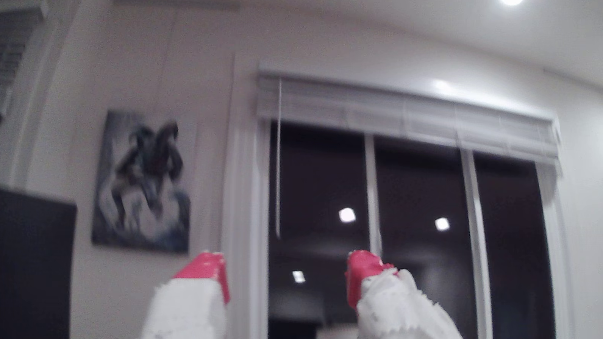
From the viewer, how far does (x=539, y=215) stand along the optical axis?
6.778 feet

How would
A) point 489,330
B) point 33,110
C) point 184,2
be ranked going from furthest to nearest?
point 184,2 > point 489,330 > point 33,110

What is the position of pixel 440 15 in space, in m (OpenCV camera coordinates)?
(0.693, -0.775, 2.144)

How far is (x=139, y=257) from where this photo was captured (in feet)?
5.402

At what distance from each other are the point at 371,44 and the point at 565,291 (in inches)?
61.95

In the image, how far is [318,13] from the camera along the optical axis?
86.67 inches

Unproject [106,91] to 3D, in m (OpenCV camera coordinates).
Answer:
(-0.858, -0.347, 1.874)

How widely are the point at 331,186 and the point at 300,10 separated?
90.4 cm

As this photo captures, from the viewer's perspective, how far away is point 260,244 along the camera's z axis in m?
1.734

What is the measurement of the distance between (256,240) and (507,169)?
1.279 m

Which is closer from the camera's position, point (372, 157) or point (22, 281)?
point (22, 281)

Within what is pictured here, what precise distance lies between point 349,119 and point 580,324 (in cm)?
155.5

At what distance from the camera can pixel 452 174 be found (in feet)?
6.789

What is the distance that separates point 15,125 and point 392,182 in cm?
159.5

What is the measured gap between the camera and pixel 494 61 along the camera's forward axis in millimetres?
2320

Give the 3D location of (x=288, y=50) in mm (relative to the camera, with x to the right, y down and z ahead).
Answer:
(-62, -547, 2094)

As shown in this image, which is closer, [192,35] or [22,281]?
[22,281]

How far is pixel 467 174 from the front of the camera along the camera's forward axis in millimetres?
2058

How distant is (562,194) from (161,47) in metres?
2.113

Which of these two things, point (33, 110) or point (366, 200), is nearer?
point (33, 110)

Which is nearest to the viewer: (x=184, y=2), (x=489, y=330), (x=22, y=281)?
(x=22, y=281)

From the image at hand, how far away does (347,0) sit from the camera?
2.110 metres

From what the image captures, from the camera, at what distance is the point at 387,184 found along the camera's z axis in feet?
6.533
